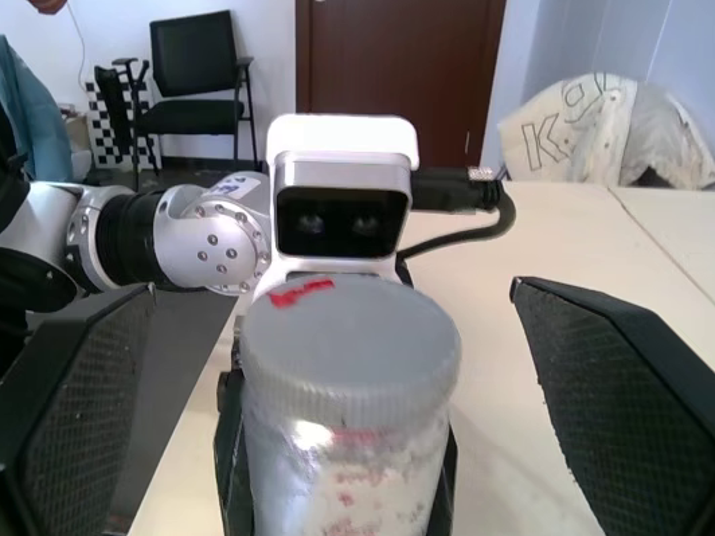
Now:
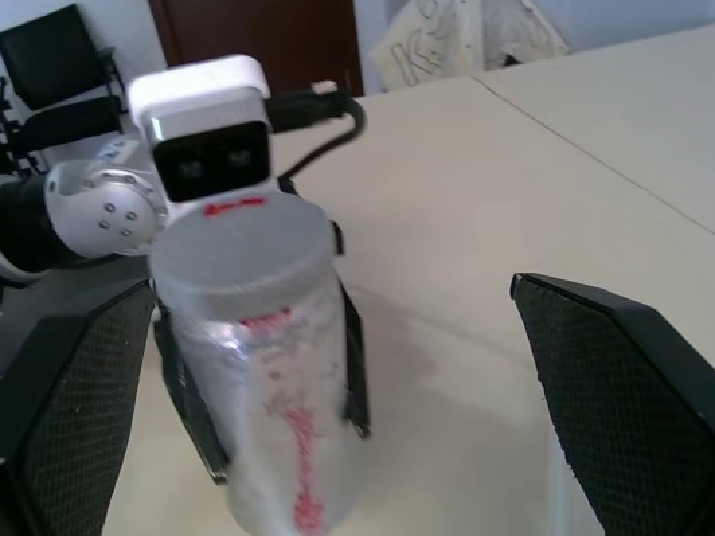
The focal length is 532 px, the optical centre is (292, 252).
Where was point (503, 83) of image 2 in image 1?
[643, 207]
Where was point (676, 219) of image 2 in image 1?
out of view
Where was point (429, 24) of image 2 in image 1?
[569, 112]
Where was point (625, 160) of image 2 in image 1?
out of view
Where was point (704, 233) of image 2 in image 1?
out of view
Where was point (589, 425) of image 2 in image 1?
on the gripper
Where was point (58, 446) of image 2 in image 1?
on the gripper
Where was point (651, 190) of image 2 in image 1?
out of view
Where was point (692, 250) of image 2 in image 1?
out of view
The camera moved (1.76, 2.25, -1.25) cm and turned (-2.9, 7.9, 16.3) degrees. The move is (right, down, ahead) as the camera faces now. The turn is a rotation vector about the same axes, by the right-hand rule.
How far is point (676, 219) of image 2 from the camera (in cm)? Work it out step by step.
Match in image 1: out of view, so can't triangulate
Depth ≈ 37.1 cm
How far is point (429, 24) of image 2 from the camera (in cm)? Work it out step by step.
Match in image 1: (569, 112)
Lens distortion: small
Corrected for the turn = (569, 112) rotated by (2.9, -7.9, -16.3) degrees = (435, 32)
Disparity in y = 32 − 24 = 8 px, too small to triangulate
Depth ≈ 139.1 cm
